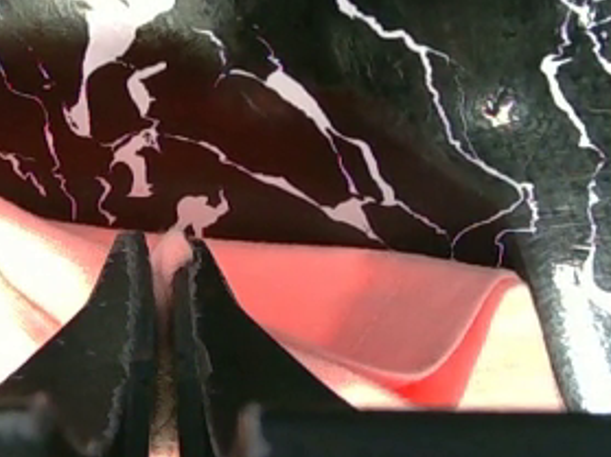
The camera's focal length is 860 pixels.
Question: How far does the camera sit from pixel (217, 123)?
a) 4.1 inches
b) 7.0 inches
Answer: b)

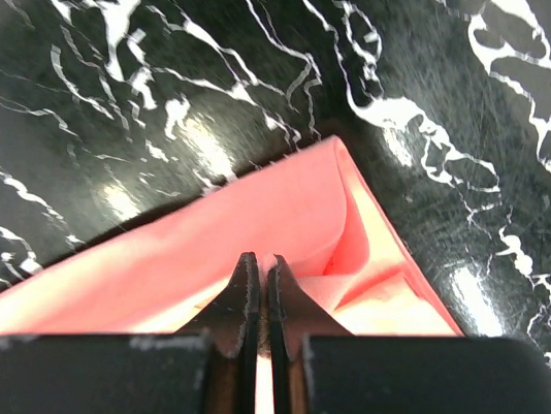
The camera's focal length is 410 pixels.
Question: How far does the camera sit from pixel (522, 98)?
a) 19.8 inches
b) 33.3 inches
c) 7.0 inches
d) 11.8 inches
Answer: c)

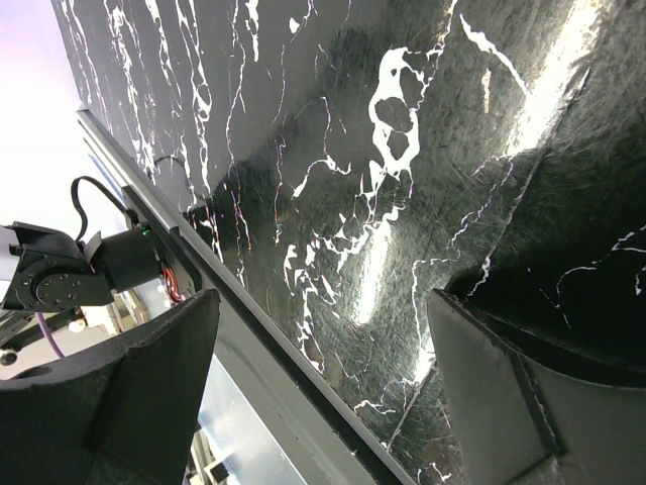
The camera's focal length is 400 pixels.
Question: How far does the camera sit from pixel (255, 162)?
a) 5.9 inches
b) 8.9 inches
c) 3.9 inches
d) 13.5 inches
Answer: b)

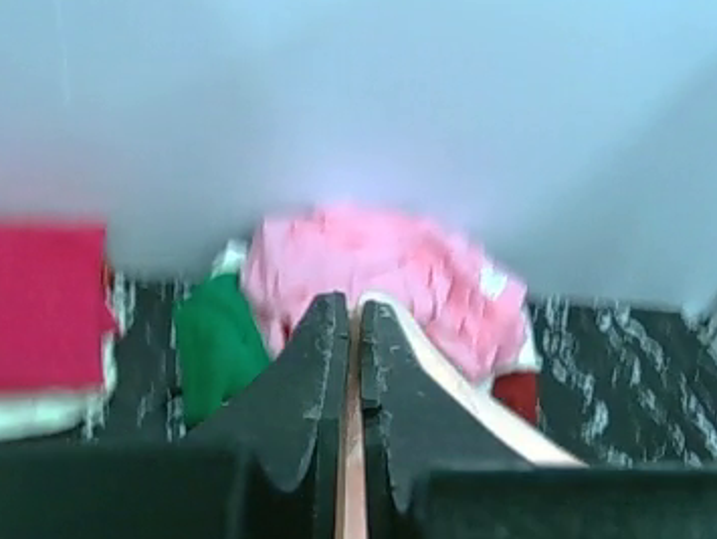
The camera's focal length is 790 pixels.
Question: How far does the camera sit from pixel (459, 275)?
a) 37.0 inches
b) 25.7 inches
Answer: a)

